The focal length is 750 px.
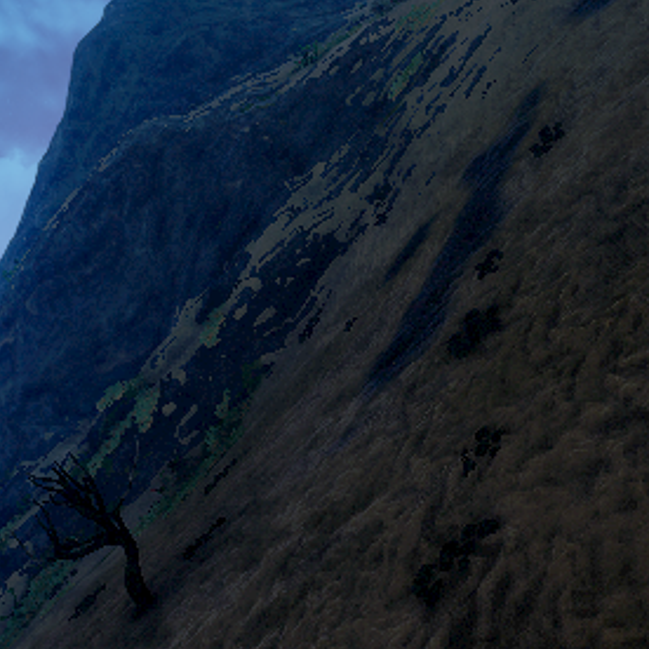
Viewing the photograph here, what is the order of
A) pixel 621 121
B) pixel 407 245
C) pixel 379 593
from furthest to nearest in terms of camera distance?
1. pixel 407 245
2. pixel 621 121
3. pixel 379 593

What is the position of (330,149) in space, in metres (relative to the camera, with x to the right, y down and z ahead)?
(0.24, -5.10, 21.34)

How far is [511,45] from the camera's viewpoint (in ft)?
47.4

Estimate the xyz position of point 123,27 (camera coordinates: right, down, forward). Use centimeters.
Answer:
(-1152, -1746, 4384)

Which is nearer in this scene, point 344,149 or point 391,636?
point 391,636

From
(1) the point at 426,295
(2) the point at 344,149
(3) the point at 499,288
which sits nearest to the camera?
(3) the point at 499,288

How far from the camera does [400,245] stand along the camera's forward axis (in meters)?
13.1

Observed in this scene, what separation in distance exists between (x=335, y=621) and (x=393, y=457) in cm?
185

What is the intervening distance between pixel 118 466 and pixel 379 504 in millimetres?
15589

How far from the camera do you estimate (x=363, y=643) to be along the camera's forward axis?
3.97 meters

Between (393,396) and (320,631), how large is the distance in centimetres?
346

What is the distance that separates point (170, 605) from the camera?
8065 mm

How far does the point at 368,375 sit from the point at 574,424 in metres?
5.43

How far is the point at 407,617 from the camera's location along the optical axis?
381 centimetres

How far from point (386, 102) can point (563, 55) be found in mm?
7884

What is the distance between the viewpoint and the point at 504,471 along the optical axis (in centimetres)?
423

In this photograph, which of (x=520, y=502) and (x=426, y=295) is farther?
(x=426, y=295)

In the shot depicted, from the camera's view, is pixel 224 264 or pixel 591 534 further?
pixel 224 264

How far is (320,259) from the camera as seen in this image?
1759cm

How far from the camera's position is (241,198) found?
23763mm

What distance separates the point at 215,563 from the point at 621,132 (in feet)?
20.9

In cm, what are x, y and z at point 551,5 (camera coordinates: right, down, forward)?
(452, -635, 1415)

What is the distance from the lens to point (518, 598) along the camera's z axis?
3.15 m
